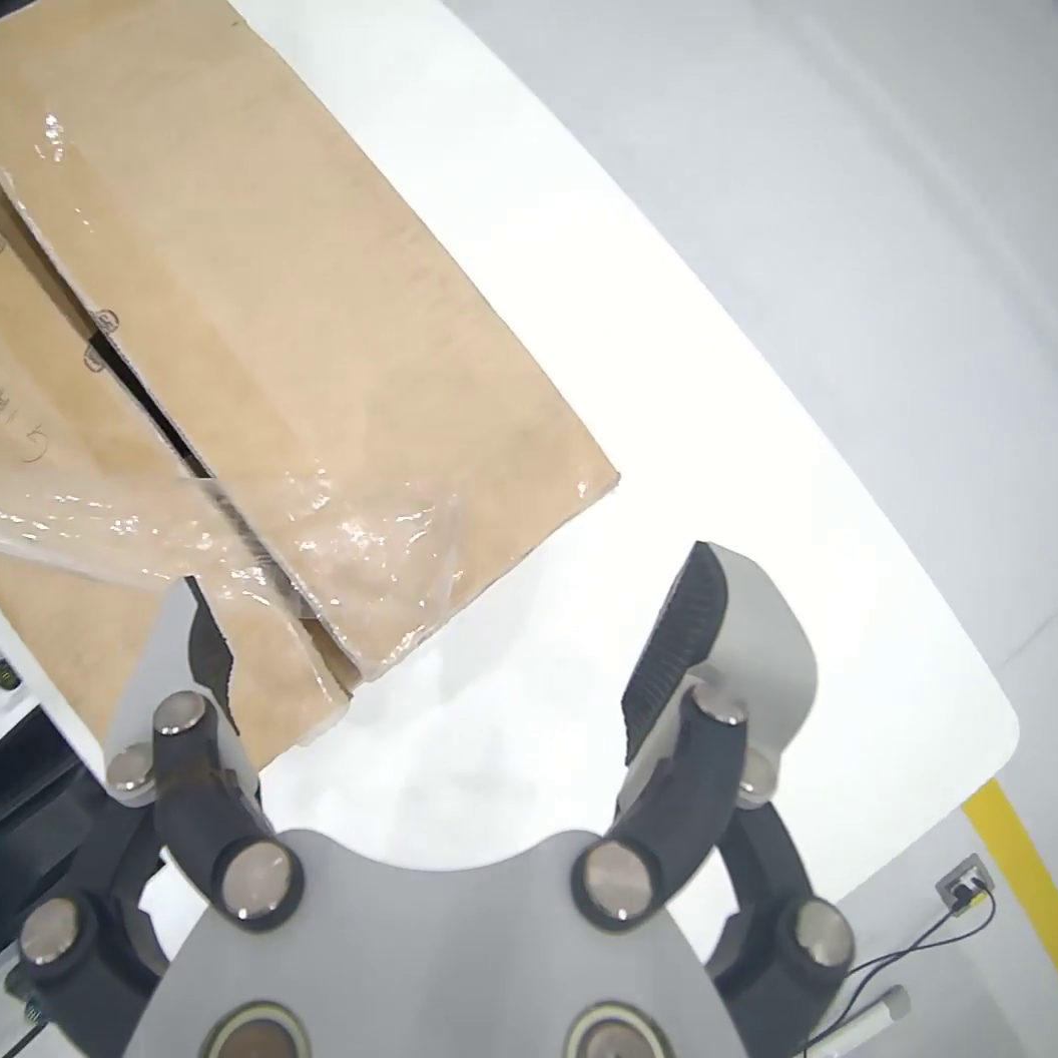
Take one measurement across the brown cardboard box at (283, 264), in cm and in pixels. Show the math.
Physical size ≈ 12.0 cm
Endpoints: (137, 377), (388, 184)
Apparent size = √((388 - 137)² + (377 - 184)²) = 317 px
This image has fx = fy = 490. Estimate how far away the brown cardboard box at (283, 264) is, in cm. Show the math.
Distance = focal length · physical size / apparent size = 490 · 12.0 / 317 = 18.5 cm
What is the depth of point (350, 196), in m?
0.185
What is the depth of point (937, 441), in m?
0.915
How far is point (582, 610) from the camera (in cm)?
34.2
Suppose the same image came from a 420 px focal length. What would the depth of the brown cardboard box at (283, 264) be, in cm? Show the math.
Distance = focal length · physical size / apparent size = 420 · 12.0 / 317 = 15.9 cm
